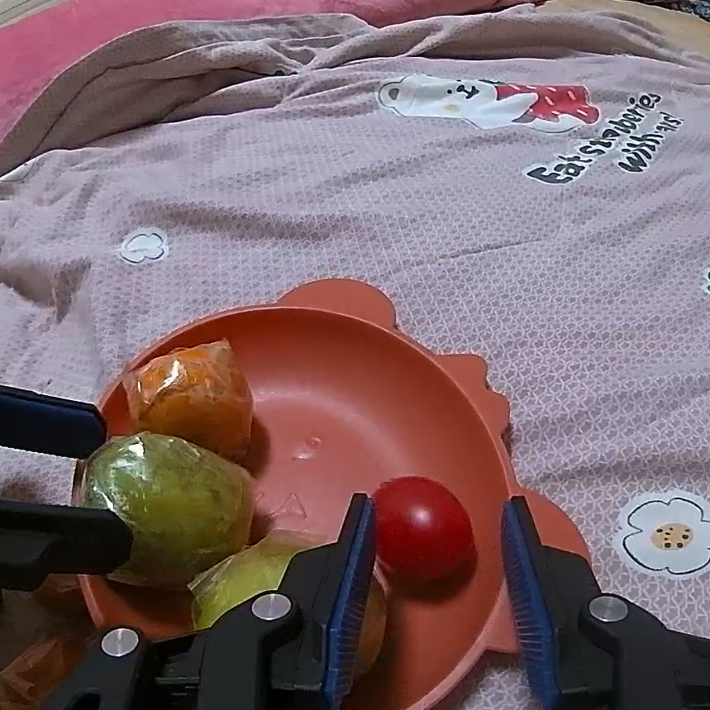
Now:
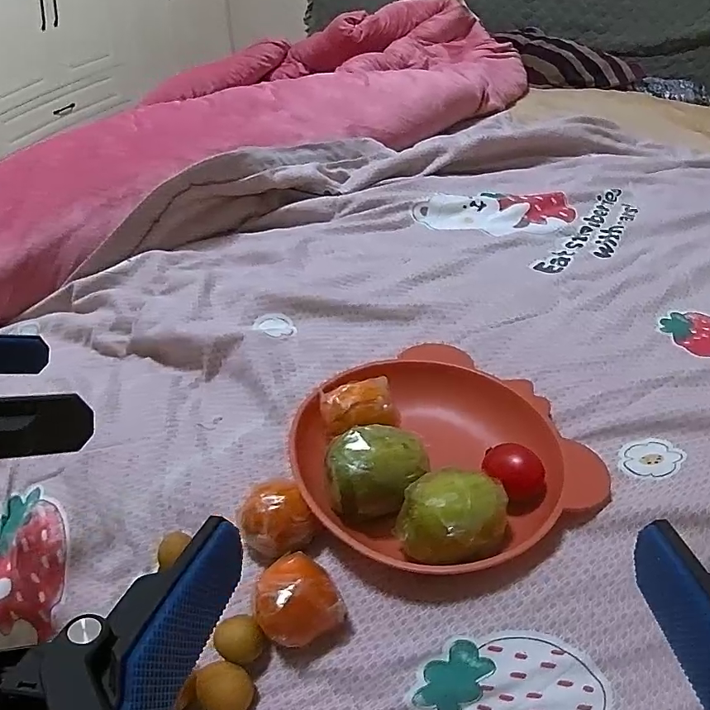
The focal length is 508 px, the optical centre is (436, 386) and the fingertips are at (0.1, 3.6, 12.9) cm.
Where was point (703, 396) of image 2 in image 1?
out of view
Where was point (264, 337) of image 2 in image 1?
[118, 264]
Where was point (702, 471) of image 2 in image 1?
out of view
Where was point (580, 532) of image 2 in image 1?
[517, 677]
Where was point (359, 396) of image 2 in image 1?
[175, 378]
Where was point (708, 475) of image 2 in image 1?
out of view
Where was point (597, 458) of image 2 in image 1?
[572, 527]
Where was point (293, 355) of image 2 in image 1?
[150, 290]
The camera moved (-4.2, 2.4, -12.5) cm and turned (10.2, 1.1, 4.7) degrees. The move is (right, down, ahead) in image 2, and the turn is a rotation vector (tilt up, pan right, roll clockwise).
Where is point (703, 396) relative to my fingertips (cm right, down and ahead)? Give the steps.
In image 1: out of view, so can't triangulate
Estimated depth ≈ 28.6 cm
Right of the camera ≈ 16.7 cm
Down from the camera ≈ 0.6 cm
Offset = (right, down, depth) - fingertips = (16.7, 0.6, 28.6) - (0.1, 3.6, 12.9) = (16.6, -3.0, 15.7) cm
Between the fingers? no
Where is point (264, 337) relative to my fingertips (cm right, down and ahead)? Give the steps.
In image 1: (118, 264)
Lens distortion: too large to triangulate
Estimated depth ≈ 33.3 cm
Right of the camera ≈ -11.9 cm
Down from the camera ≈ -3.4 cm
Offset = (right, down, depth) - fingertips = (-11.9, -3.4, 33.3) - (0.1, 3.6, 12.9) = (-12.0, -7.0, 20.4) cm
Between the fingers? no
